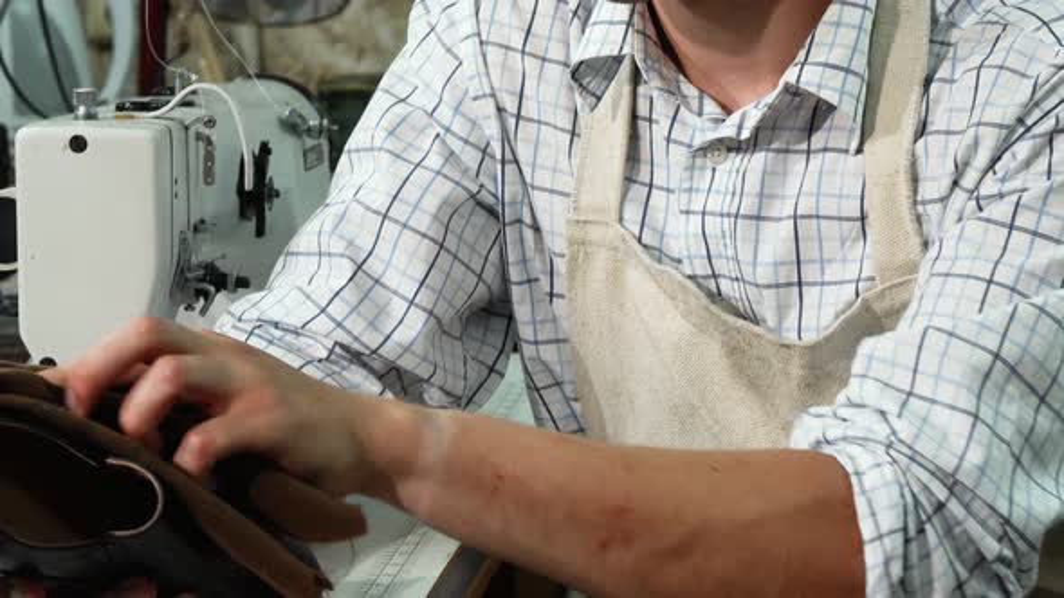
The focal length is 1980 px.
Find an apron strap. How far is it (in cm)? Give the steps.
Position in the image: (606, 150)
Endpoints: (592, 220), (626, 56)
Span in pixels = √((626 - 592)² + (220 - 56)²) = 167 px
True span ≈ 9.2 cm
Distance = focal length · true span / span in pixels = 1980 · 9.2 / 167 = 109.1 cm
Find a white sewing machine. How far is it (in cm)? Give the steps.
Position in the image: (157, 209)
Endpoints: (20, 278), (327, 123)
Span in pixels = √((327 - 20)² + (278 - 123)²) = 344 px
True span ≈ 21.7 cm
Distance = focal length · true span / span in pixels = 1980 · 21.7 / 344 = 124.9 cm
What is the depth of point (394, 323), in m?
1.083
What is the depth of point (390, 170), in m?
1.106
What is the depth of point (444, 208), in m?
1.110
